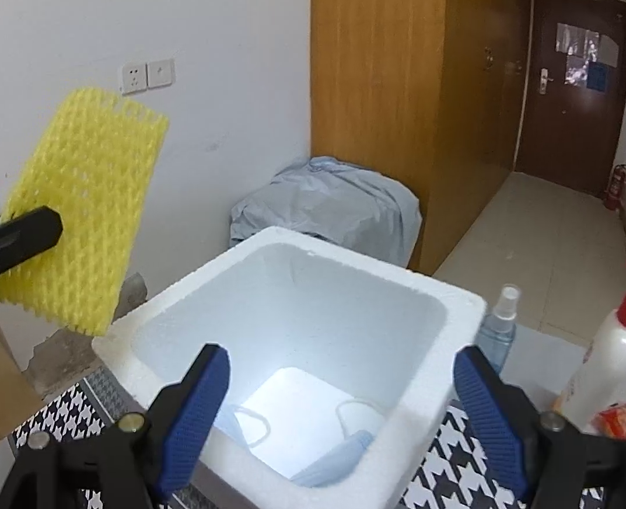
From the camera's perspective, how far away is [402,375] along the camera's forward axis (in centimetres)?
24.3

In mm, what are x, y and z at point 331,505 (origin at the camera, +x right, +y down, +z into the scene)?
(5, 88, 103)

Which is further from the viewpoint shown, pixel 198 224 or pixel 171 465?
pixel 198 224

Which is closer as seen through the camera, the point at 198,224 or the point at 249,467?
the point at 249,467

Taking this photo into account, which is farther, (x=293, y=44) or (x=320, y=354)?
(x=293, y=44)

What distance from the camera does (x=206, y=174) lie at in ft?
3.777

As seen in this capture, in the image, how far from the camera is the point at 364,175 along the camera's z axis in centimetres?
134.6

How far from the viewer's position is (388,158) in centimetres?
132.0

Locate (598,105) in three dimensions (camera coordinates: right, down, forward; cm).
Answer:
(253.0, -135.4, 223.9)

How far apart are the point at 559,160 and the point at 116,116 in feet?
11.899

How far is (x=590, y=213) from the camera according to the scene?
89.88 inches

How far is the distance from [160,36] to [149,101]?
0.199 meters

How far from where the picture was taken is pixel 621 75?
6.385ft

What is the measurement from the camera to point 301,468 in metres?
0.244

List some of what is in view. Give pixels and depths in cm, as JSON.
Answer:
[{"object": "houndstooth cloth", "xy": [457, 469], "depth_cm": 24.2}, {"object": "white foam box", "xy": [457, 313], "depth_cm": 18.8}, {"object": "small spray bottle", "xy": [497, 324], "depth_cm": 26.4}, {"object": "red packet", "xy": [622, 420], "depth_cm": 21.9}, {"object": "cloth-covered bin", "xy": [334, 202], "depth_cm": 122.4}]

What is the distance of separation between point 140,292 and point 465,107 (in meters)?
1.455

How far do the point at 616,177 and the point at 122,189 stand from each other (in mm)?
3554

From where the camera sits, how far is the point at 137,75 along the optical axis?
32.50 inches
